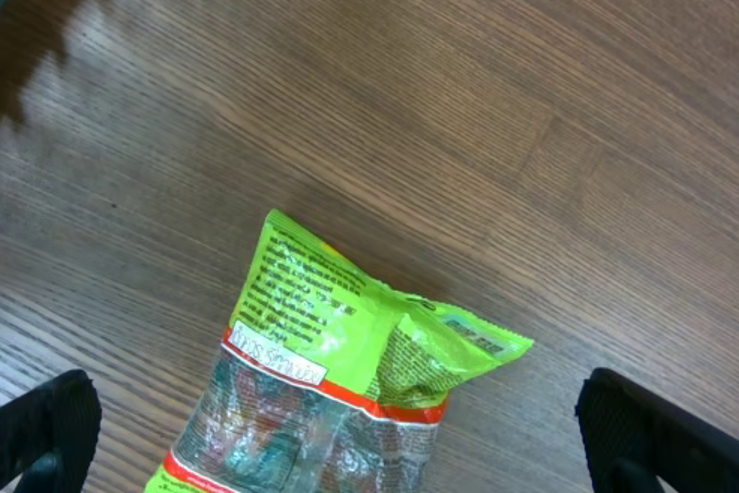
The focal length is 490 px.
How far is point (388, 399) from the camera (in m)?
0.243
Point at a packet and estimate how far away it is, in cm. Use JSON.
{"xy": [345, 357], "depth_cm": 22.3}
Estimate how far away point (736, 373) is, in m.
0.308
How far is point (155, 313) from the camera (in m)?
0.248
